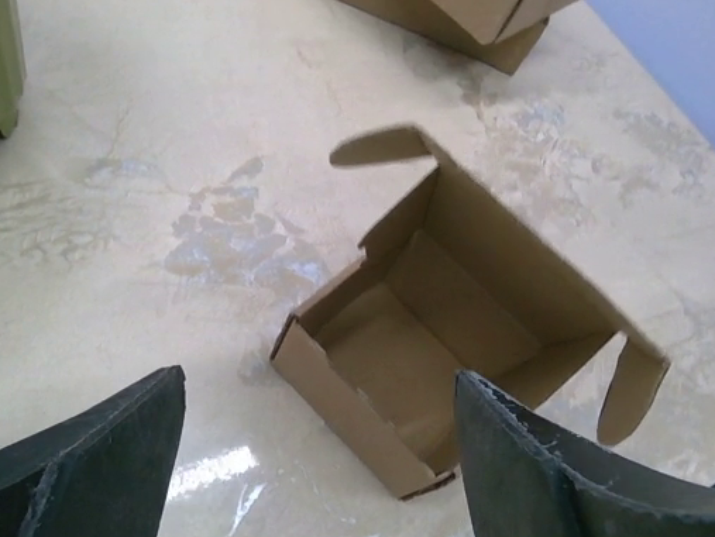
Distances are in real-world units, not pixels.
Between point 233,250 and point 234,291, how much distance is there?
30 mm

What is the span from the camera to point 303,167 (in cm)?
41.2

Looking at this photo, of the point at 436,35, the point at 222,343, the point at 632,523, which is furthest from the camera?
the point at 436,35

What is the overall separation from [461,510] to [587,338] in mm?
126

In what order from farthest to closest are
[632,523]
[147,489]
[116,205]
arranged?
[116,205] > [147,489] > [632,523]

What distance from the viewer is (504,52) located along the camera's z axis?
55.4cm

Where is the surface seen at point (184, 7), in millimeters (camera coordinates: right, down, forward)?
(-146, -218, 464)

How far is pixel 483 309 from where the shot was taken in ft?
1.072

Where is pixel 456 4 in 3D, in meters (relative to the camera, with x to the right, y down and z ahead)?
(0.081, -0.216, 0.460)

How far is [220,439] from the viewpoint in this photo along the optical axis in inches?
11.35

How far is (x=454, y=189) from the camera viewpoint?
0.906 ft

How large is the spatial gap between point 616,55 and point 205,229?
1.872 ft

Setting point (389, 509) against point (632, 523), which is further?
point (389, 509)

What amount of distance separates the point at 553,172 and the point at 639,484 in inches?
18.56

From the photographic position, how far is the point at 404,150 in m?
0.228

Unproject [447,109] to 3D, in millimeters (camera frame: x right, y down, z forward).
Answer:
(82, -145, 508)

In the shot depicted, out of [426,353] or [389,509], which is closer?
[389,509]

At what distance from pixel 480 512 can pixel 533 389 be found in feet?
0.510

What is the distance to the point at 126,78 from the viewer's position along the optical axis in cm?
40.2

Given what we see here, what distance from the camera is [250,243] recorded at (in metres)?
0.361

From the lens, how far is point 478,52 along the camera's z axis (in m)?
0.561

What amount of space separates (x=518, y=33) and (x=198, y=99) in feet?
1.026

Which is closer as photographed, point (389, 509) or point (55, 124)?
point (389, 509)
